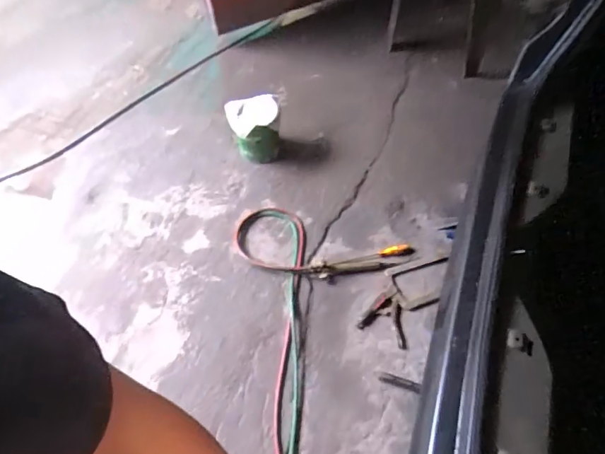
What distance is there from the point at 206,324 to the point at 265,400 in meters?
0.301

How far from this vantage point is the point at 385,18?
227.0 cm

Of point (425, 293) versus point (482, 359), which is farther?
point (425, 293)

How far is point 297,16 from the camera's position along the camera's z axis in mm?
2468

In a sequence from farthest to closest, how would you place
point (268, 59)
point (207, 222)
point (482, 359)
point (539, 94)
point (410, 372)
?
point (268, 59), point (207, 222), point (410, 372), point (539, 94), point (482, 359)

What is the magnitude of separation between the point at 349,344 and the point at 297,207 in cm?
53.8

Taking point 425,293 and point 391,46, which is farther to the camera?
point 391,46

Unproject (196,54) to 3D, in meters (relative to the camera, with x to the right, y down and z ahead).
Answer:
(-0.537, -0.868, 2.287)

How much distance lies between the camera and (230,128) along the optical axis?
164.3cm

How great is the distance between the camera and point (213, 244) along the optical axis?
4.993 ft

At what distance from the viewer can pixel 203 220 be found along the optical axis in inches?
62.25

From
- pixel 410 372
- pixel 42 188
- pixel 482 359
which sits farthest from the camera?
pixel 42 188

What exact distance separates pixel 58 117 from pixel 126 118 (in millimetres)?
274

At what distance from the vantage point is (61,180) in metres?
1.733

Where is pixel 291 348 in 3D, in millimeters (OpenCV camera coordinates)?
(-33, 360, 1347)

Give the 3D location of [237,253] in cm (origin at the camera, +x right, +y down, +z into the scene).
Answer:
(-21.5, 8.8, 150.9)

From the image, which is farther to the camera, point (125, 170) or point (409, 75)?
point (409, 75)

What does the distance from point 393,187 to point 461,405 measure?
1.133 metres

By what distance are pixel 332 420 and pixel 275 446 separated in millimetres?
172

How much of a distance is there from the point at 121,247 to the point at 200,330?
425 mm

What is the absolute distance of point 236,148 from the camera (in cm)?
166.6

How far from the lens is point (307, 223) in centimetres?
160.9

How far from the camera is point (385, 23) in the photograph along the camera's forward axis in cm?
229.0
